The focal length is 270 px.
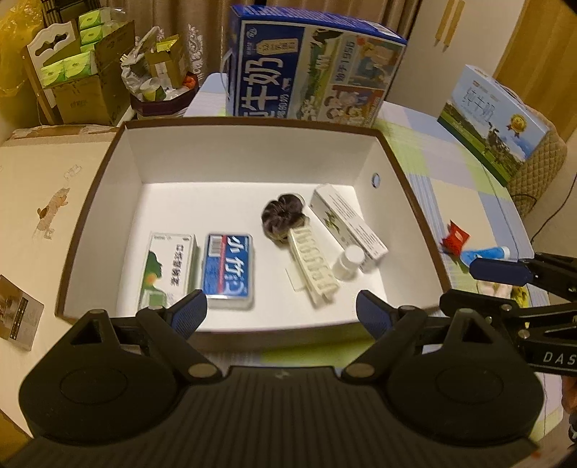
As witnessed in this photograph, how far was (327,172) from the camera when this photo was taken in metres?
0.40

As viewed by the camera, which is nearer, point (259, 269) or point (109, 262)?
point (109, 262)

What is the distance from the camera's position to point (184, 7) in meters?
1.05

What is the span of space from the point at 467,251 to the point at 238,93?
465 millimetres

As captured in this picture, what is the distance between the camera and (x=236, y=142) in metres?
0.33

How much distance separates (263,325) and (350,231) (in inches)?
6.14

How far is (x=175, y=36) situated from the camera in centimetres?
86.0

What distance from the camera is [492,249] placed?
1.257ft

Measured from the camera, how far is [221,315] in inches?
11.26

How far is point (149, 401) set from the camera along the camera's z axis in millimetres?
45

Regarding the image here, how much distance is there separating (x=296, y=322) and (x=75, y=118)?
1196mm

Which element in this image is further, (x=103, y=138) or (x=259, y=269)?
(x=103, y=138)

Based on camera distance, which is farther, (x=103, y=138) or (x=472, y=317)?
(x=103, y=138)

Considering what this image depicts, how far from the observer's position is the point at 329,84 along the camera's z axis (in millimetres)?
392

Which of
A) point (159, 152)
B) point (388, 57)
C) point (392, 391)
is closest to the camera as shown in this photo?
point (392, 391)

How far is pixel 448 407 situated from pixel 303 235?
270mm

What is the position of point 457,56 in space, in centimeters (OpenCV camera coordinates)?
(64.3, -63.3, 67.9)

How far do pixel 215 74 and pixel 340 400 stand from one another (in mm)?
720

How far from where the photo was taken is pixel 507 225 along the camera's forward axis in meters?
0.45

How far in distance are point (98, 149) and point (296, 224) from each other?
87.5 cm

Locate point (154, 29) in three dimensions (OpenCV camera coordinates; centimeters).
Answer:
(-54.1, -84.0, 80.5)

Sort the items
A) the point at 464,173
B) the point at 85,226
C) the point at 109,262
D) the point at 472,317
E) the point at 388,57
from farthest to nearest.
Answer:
the point at 464,173 → the point at 388,57 → the point at 109,262 → the point at 85,226 → the point at 472,317

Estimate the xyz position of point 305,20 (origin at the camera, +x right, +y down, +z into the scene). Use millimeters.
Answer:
(32, -286, 287)
